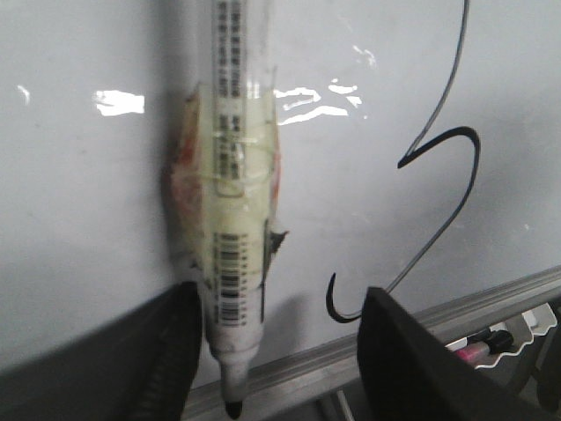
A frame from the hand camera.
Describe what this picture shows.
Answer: A long, pale object with dark bands and a narrow tip is seen close up over a shiny, light surface with curved lines on it, with dark gripper tips at the bottom and a few small items at the lower right.
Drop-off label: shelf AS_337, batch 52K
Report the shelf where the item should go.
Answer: The item should go to shelf AS_337.
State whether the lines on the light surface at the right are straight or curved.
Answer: Curved
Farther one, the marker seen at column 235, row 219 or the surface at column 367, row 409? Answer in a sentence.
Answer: From the camera's viewpoint, the farther of the marker seen at column 235, row 219 and the surface at column 367, row 409 is the surface at column 367, row 409.
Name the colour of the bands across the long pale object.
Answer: Black
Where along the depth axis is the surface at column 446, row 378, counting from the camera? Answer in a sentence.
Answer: The range from the camera to the surface at column 446, row 378 is 7.6 cm.
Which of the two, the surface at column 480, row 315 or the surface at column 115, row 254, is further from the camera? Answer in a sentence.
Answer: Between the surface at column 480, row 315 and the surface at column 115, row 254, the greater distance from the camera belongs to the surface at column 480, row 315.
